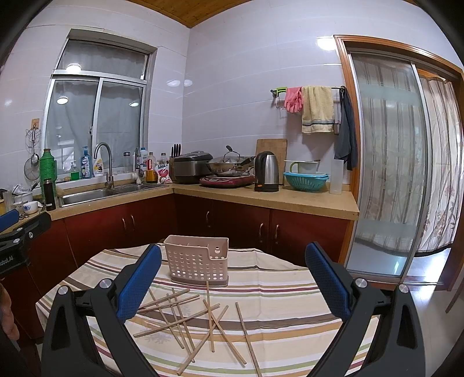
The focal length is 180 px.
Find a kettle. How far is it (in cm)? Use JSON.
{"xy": [266, 166], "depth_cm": 98.5}
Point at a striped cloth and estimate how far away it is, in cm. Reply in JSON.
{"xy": [290, 324], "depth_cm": 33.7}
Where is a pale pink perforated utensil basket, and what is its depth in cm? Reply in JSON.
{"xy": [195, 259], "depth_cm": 47.7}
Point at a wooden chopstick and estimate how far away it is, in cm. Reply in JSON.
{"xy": [242, 322], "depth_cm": 35.4}
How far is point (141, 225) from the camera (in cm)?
101.4
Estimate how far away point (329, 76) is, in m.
0.983
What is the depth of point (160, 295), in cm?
43.5
